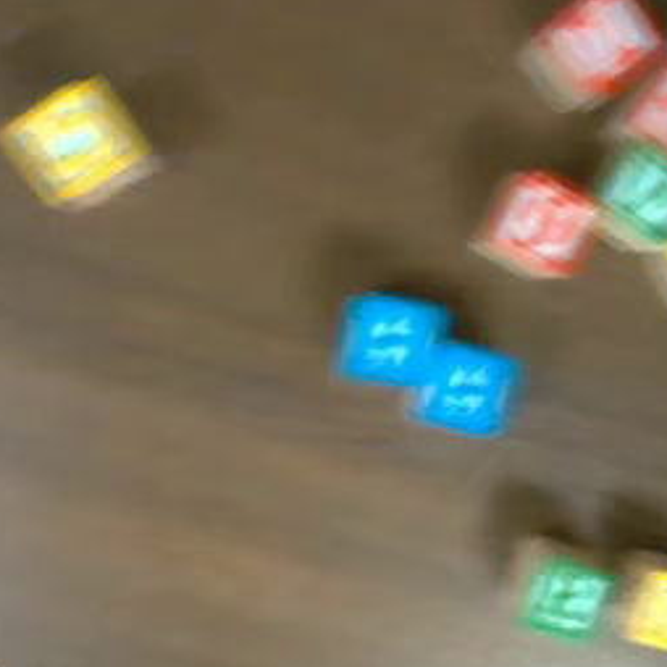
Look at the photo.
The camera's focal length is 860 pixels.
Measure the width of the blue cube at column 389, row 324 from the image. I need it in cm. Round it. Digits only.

3

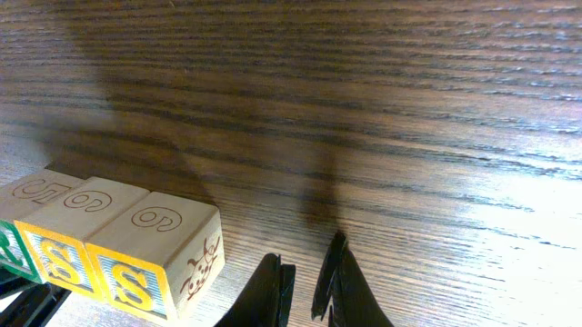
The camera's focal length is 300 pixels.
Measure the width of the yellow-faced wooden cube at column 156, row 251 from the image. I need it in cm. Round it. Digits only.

5

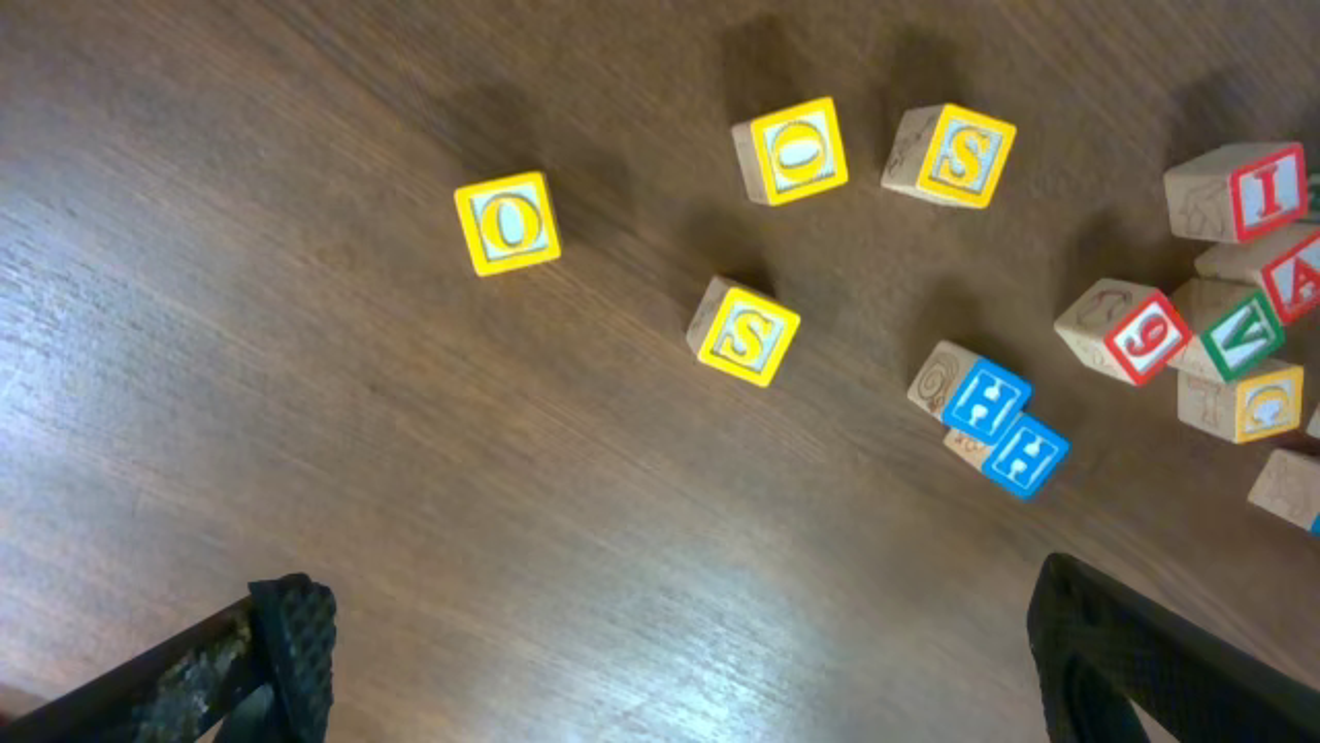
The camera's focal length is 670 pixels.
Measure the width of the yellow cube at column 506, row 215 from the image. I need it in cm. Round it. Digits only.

3

